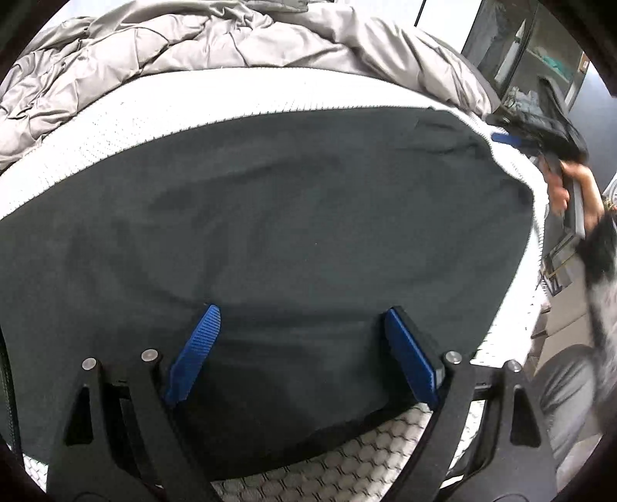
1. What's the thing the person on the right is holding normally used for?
gripping and picking things up
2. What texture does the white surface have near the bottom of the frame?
raised honeycomb-like bumps
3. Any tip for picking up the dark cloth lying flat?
pinch an edge and lift gently
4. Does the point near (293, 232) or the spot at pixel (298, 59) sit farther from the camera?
the spot at pixel (298, 59)
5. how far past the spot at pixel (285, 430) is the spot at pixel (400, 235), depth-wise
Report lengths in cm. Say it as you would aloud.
nine centimetres
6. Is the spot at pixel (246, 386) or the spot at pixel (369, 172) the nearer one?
the spot at pixel (246, 386)
